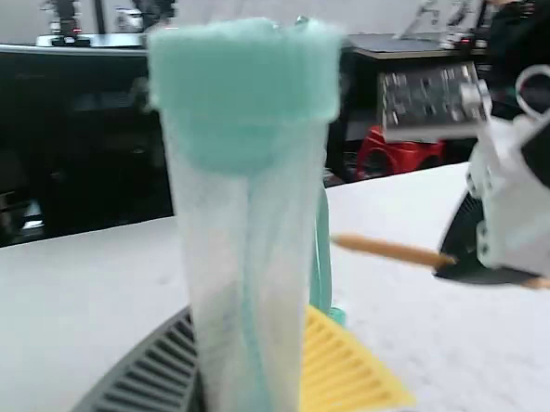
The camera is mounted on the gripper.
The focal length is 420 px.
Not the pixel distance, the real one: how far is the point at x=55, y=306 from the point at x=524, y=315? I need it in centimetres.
Close to 44.3 cm.
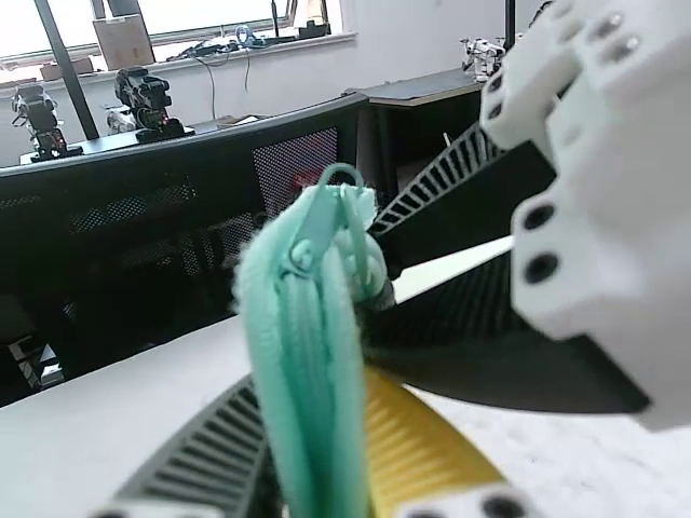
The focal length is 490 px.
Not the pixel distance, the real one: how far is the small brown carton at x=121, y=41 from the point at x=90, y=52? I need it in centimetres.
Close to 23.0 cm.
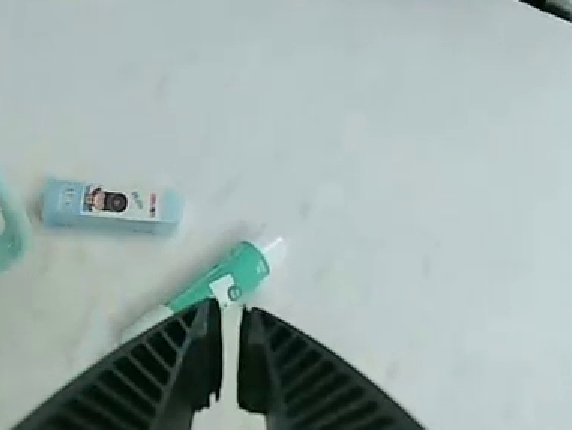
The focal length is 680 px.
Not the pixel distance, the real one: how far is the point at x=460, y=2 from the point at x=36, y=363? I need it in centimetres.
Close to 35.1 cm.
